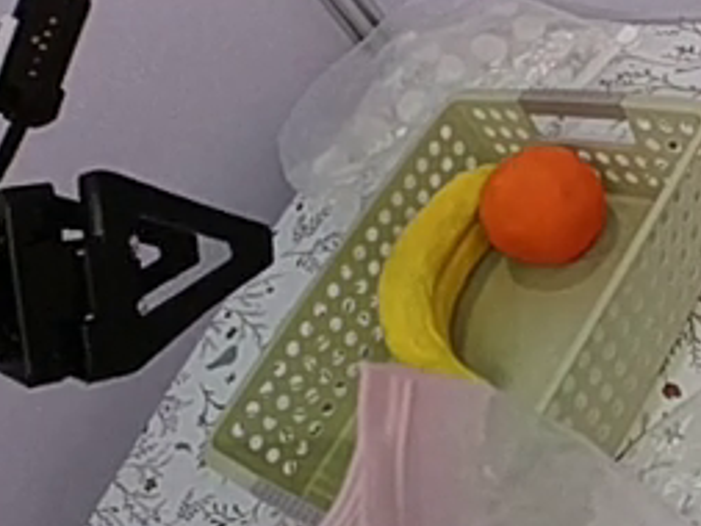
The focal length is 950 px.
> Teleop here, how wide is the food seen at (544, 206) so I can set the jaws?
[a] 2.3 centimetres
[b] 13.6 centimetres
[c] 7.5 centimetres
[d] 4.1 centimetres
[c]
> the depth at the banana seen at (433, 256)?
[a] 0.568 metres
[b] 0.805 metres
[a]
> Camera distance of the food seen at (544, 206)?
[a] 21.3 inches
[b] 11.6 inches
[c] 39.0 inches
[a]
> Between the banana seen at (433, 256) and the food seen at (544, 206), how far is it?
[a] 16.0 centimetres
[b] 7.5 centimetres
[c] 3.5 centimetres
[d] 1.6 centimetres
[b]
